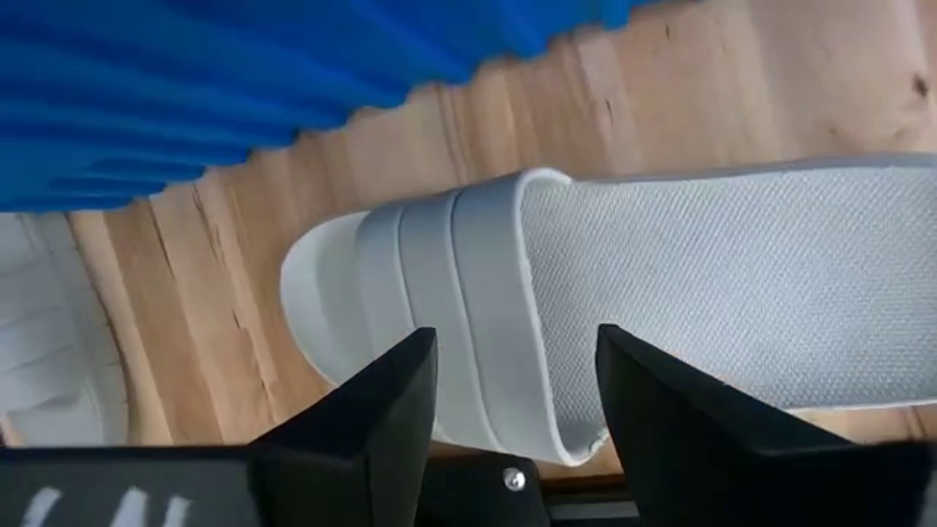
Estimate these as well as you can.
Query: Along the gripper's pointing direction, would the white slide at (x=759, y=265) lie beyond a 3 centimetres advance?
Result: yes
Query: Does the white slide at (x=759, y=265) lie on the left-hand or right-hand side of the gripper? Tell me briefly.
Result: To bring the tool in line with the white slide at (x=759, y=265), nudge it right.
